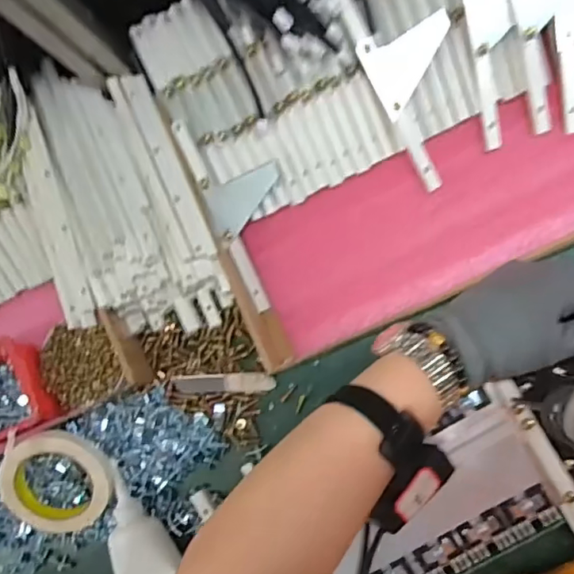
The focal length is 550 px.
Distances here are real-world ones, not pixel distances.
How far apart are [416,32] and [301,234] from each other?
20.7cm

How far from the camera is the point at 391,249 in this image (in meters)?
0.578

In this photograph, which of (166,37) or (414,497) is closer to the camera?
(414,497)

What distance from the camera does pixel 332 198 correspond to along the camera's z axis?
1.962 feet

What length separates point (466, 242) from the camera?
1.816 feet

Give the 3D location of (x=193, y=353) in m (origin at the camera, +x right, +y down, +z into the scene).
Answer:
(-0.099, 0.081, 0.621)

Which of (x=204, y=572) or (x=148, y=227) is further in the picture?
(x=148, y=227)

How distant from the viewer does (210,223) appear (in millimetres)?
597

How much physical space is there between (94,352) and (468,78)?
47.1 centimetres

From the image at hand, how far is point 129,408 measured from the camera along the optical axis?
0.614m

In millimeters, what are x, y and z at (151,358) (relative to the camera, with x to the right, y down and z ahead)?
(-148, 88, 637)

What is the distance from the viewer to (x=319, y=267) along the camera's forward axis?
1.951 feet

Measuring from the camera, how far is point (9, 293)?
688mm

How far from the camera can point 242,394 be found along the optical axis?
1.975ft

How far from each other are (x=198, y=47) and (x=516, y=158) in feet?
1.040

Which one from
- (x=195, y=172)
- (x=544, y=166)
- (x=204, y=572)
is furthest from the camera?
(x=195, y=172)

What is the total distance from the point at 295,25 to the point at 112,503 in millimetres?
505

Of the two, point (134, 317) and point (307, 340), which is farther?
point (134, 317)

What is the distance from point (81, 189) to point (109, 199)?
0.034 m

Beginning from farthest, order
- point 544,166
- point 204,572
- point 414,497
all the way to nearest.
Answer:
point 544,166, point 414,497, point 204,572

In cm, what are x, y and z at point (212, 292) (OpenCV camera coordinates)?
(-7.4, 1.4, 61.1)

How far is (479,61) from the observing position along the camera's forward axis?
542mm

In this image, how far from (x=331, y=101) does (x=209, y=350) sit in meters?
0.279
